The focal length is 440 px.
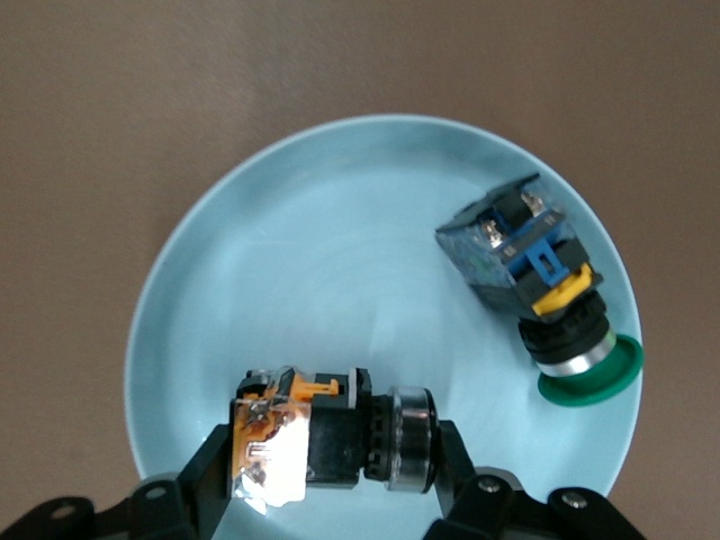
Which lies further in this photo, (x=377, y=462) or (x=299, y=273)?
(x=299, y=273)

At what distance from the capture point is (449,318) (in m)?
0.173

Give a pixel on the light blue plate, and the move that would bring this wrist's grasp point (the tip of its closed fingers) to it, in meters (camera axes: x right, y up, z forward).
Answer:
(339,249), offset (0.001, 0.072, 0.001)

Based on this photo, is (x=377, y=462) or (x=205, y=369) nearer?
(x=377, y=462)

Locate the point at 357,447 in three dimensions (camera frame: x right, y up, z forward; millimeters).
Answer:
(-2, -53, 134)

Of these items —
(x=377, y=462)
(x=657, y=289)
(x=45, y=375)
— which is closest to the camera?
(x=377, y=462)

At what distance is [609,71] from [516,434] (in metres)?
0.154

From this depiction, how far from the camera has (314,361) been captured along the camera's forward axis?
167 millimetres

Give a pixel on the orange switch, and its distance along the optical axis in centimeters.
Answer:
(339,432), 13.3 centimeters

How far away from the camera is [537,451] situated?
7.09 inches

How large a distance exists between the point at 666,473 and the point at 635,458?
17 millimetres

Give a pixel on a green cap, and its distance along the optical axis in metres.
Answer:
(593, 379), 0.152 metres

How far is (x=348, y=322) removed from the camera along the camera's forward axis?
0.551 ft

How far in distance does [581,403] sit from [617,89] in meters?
0.128

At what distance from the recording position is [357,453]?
134mm

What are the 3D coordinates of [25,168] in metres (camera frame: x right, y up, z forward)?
(-0.119, 0.037, 0.152)

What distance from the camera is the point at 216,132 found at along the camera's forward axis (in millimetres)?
159

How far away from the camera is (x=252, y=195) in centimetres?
15.2

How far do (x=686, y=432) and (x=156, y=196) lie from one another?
0.796 ft

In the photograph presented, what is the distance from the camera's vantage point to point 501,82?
6.78 inches
